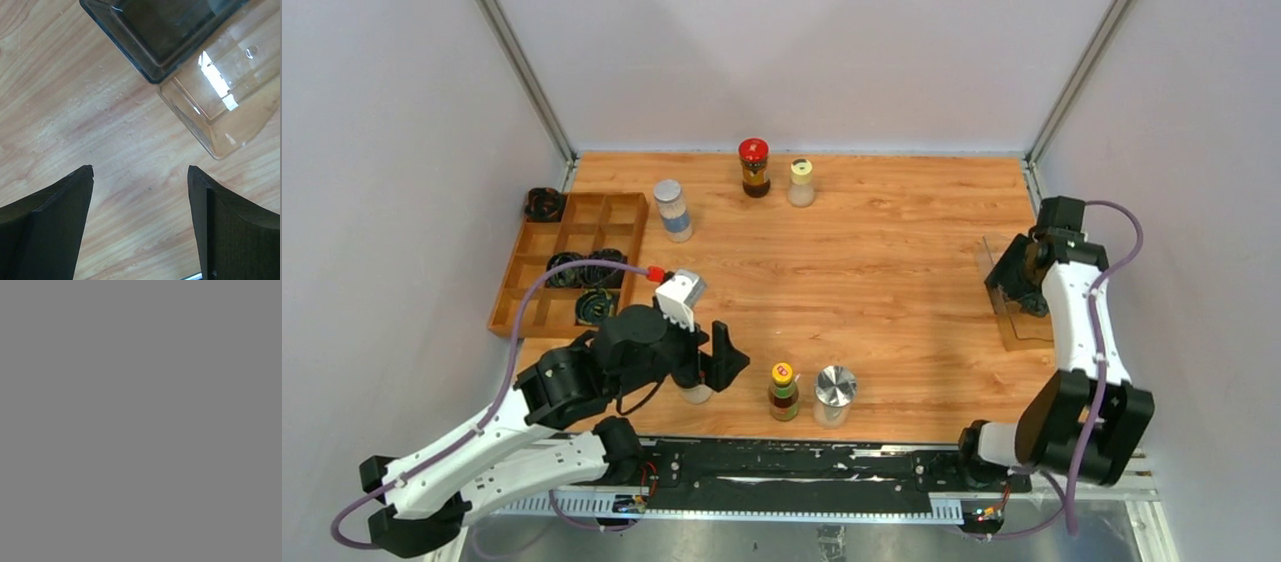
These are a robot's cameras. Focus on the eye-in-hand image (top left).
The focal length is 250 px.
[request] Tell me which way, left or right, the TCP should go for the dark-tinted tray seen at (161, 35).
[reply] Right
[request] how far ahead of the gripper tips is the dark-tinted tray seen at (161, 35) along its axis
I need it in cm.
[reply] 14.2 cm
